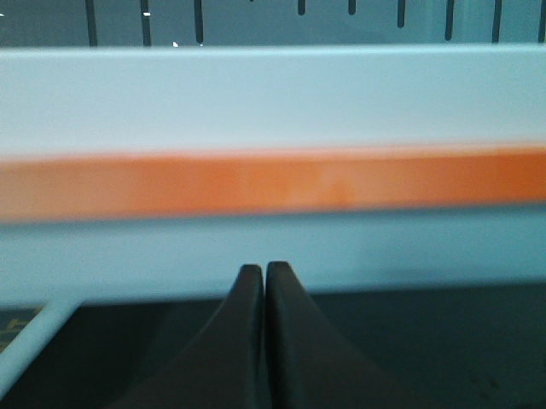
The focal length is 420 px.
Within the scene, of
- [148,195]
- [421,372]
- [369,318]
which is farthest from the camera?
[369,318]

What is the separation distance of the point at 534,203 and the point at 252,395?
181 mm

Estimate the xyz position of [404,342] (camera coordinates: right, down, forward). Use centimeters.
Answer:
(16.7, 18.4, 49.6)

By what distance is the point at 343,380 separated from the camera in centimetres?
6.5

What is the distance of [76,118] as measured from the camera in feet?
0.597

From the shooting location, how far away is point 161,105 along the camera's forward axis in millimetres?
182

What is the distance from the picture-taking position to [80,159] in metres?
0.171

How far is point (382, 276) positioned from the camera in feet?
0.674

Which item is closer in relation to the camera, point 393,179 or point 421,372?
point 393,179

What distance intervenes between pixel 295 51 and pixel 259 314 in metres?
0.122

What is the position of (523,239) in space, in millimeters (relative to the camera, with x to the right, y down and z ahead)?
(126, 26, 205)

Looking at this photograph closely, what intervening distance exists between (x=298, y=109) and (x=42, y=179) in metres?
0.110

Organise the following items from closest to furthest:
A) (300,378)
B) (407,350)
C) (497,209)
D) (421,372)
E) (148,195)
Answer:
(300,378)
(148,195)
(497,209)
(421,372)
(407,350)

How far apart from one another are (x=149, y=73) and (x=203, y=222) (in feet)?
0.228

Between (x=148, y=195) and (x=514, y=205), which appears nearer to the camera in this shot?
(x=148, y=195)

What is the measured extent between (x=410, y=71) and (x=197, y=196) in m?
0.107

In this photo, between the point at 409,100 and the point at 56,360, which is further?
the point at 56,360

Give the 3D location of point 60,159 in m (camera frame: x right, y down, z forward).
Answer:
(-0.082, -0.010, 0.172)

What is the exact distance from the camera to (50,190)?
17.2 centimetres

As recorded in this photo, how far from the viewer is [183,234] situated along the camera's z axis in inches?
7.71

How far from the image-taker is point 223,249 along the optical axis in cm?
19.9

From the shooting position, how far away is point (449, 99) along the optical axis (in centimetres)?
18.7

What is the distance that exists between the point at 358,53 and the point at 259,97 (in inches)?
1.83
